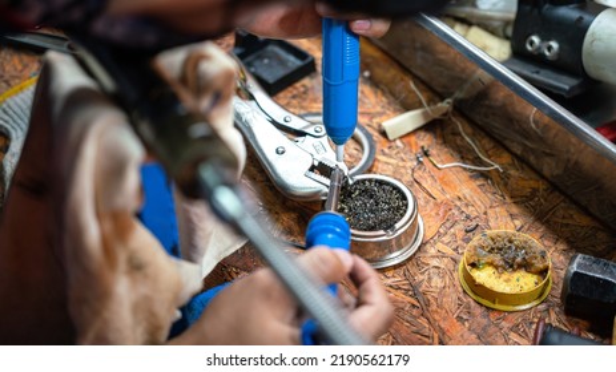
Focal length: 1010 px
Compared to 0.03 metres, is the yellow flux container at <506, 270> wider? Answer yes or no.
yes
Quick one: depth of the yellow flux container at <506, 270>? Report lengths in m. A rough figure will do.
Roughly 0.67 metres from the viewpoint.
